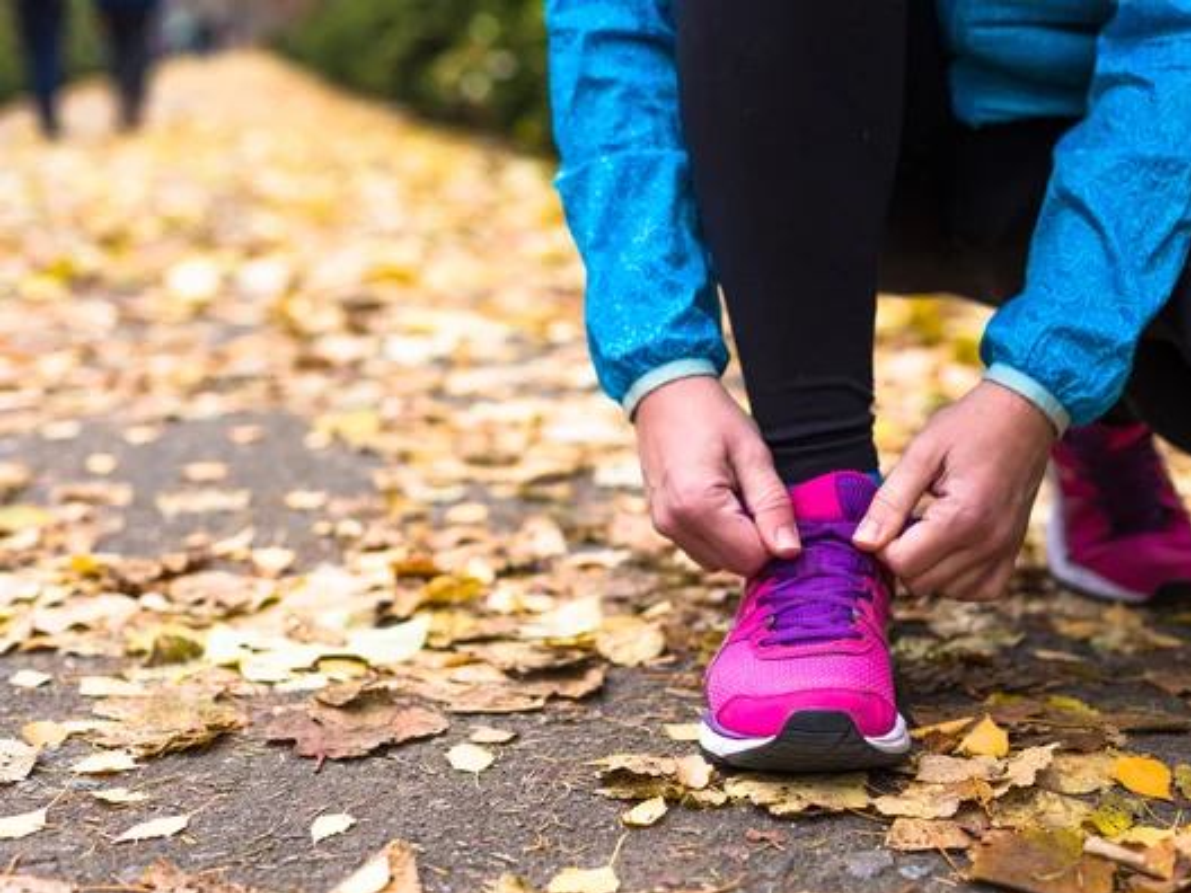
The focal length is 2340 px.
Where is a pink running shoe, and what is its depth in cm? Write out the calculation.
Location: (810, 650)
Edges: (788, 770), (847, 472)
Apparent size = sqrt((847 - 788)^2 + (770 - 472)^2) = 304 px
Physical size: about 14.6 cm
Depth = focal length * physical size / apparent size = 2340 * 14.6 / 304 = 112.4 cm
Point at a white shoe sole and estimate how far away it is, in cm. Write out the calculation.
Location: (810, 745)
Edges: (702, 747), (910, 743)
Apparent size = sqrt((910 - 702)^2 + (747 - 743)^2) = 208 px
Physical size: about 9.8 cm
Depth = focal length * physical size / apparent size = 2340 * 9.8 / 208 = 110.2 cm
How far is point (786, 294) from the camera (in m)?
1.151
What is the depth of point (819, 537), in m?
1.141
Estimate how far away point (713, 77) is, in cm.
116.1
